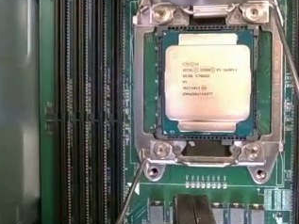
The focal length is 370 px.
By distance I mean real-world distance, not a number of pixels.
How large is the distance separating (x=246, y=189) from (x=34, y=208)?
116mm

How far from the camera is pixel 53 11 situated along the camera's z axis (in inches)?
7.85

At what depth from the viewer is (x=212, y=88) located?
185 millimetres

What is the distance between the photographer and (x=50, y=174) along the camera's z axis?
8.16 inches

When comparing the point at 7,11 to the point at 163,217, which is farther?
the point at 163,217

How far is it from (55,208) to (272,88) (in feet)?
0.437

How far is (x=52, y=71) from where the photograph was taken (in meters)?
0.203

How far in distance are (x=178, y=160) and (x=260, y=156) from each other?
0.137 ft

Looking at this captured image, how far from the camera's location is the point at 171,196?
0.198 m

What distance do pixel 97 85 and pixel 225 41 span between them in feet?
0.231

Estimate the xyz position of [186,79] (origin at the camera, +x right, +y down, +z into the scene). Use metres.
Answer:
(0.019, -0.016, 0.186)

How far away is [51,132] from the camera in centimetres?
20.6

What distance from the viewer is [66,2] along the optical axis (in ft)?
0.649

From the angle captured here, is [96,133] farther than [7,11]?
Yes

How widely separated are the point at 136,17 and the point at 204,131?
6.8 cm

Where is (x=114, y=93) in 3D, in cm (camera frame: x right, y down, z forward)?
(-1.8, -1.0, 19.8)

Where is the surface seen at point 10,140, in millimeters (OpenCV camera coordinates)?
(-68, 14, 185)

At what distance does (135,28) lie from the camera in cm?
19.5

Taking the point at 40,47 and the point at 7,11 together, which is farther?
the point at 40,47

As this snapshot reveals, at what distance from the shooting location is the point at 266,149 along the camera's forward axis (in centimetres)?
18.7

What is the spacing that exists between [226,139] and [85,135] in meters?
0.075
